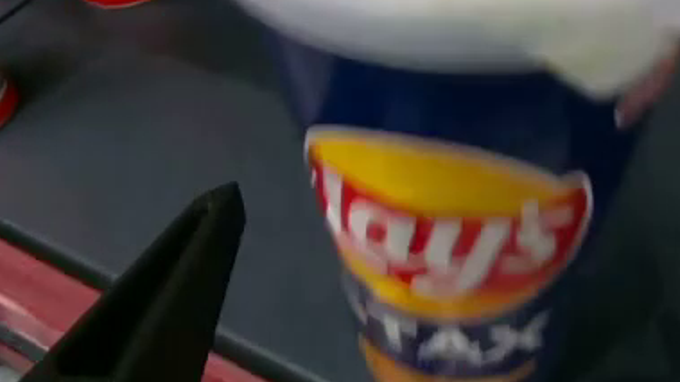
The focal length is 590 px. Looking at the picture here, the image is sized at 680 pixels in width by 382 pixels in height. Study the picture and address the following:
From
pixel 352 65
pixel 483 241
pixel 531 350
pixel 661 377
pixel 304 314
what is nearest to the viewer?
pixel 352 65

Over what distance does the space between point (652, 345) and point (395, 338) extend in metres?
0.157

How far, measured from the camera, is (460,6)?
6.0 centimetres

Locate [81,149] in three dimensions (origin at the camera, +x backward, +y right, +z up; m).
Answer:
(-0.343, -0.136, 0.021)

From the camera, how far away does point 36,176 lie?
333 millimetres

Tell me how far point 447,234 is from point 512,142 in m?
0.022

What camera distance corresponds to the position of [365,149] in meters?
0.083

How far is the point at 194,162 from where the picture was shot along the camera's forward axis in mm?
327

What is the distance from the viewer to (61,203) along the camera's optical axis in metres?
0.319

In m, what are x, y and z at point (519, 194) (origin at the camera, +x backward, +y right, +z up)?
(-0.083, 0.026, -0.001)

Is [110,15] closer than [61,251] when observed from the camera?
No

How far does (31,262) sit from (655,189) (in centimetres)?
30.5

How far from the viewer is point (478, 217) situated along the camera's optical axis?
0.087m

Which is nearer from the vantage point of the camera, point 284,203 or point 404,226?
point 404,226

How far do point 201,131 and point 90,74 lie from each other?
3.59 inches

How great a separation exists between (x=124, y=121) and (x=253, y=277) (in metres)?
0.134

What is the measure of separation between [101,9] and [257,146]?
17.3cm

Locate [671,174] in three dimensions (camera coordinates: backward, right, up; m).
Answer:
(-0.283, 0.170, 0.009)

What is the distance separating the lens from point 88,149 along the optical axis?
34.2 cm

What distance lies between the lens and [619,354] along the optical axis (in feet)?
0.749

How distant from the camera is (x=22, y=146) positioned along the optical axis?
1.144 ft

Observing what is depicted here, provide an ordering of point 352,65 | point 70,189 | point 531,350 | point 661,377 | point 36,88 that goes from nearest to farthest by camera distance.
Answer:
point 352,65
point 531,350
point 661,377
point 70,189
point 36,88

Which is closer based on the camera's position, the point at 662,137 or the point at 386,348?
the point at 386,348
